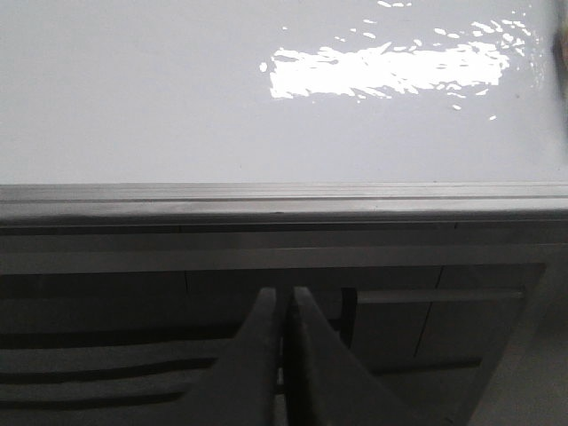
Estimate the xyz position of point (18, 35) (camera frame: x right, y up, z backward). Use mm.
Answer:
(-151, 90, -250)

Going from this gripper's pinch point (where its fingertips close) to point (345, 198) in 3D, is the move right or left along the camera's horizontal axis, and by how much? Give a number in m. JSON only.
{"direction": "right", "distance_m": 0.034}

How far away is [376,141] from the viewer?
253 mm

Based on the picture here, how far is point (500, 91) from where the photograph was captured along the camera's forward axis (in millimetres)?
265

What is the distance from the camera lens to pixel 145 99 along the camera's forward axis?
248 millimetres

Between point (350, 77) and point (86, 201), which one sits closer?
point (86, 201)

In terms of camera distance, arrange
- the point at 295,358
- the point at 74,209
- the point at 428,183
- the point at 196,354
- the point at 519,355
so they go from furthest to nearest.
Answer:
the point at 519,355 → the point at 196,354 → the point at 428,183 → the point at 74,209 → the point at 295,358

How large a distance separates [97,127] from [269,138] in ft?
0.311

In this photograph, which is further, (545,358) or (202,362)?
(545,358)

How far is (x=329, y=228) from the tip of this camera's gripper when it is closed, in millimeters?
134

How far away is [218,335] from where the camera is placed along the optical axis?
0.354 meters

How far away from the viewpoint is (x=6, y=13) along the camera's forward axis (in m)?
0.252

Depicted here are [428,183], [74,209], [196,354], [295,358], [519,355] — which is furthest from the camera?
[519,355]

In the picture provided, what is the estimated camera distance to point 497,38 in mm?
271

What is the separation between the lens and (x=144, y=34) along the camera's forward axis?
0.836 feet

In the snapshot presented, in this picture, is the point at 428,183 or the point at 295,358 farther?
the point at 428,183

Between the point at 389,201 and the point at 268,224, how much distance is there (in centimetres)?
6.8

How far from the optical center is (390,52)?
0.264m

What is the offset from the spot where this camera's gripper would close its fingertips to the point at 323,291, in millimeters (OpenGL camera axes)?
(31, -41, -222)

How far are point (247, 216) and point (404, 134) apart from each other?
0.339 ft

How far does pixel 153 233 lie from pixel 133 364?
17.8 cm

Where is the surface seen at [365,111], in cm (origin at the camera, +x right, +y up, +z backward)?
(4.7, 4.9, -25.6)

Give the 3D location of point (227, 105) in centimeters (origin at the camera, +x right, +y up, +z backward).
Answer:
(-3.3, 5.2, -25.1)

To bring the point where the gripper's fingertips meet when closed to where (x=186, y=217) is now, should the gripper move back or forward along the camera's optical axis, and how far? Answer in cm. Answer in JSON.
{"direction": "forward", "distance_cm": 11.4}

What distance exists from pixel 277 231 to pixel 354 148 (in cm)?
6.5

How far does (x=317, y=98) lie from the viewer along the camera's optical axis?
0.838ft

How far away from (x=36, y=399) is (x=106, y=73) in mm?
296
